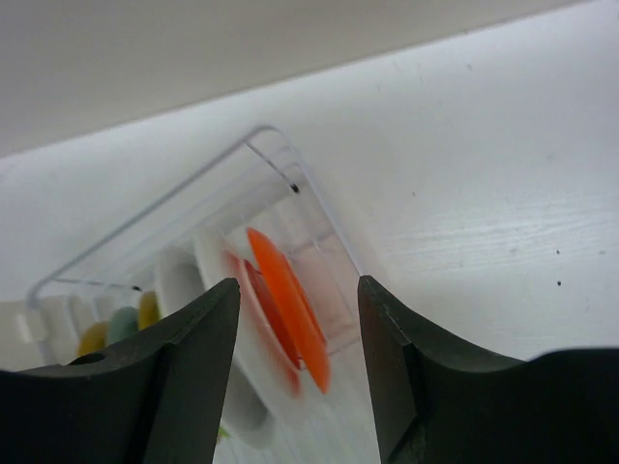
Q: dist the spot at pixel [384, 228] to the spot at pixel [394, 37] in cm?
A: Roughly 18.6 cm
Q: dist the spot at pixel [569, 86] to the spot at pixel [551, 211] in cm?
A: Roughly 11.4 cm
Q: dist the spot at pixel [250, 72] to the spot at pixel [470, 140] in cm?
A: Roughly 23.6 cm
Q: Give the depth of the spot at pixel [384, 228] relative to the camera. I need it in cm.
A: Roughly 37.8 cm
Q: How far away from the viewer does the spot at pixel [551, 211] sit in cm?
A: Roughly 33.3 cm
Q: In this image, which is closer: the spot at pixel [569, 86] or the spot at pixel [108, 262]?
A: The spot at pixel [569, 86]
Q: If I'm looking through this camera, how far away is the spot at pixel [394, 37] in cm?
A: Roughly 36.8 cm
